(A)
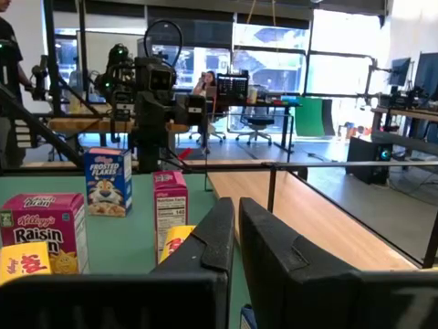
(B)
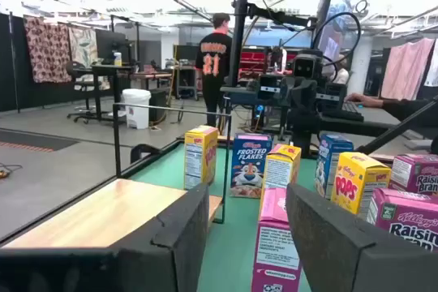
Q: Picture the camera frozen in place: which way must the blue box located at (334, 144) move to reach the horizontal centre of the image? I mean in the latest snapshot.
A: left
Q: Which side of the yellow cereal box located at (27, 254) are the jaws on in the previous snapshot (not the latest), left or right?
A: right
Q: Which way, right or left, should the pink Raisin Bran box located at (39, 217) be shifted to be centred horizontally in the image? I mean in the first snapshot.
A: right
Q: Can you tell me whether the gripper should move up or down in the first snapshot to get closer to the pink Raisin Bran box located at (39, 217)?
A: down
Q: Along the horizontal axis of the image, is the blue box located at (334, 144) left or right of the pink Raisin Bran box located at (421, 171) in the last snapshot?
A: left
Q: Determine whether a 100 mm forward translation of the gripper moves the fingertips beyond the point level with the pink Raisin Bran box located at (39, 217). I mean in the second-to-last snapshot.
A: Nope
